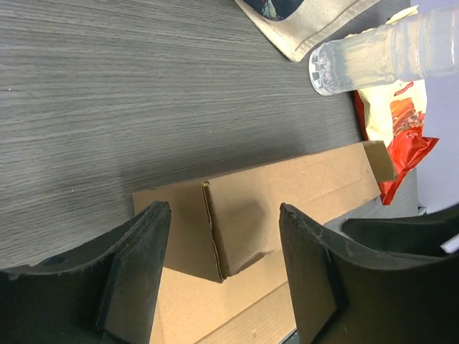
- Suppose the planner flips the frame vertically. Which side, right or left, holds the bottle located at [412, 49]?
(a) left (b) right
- (b)
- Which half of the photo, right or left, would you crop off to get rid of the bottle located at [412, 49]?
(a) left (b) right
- (b)
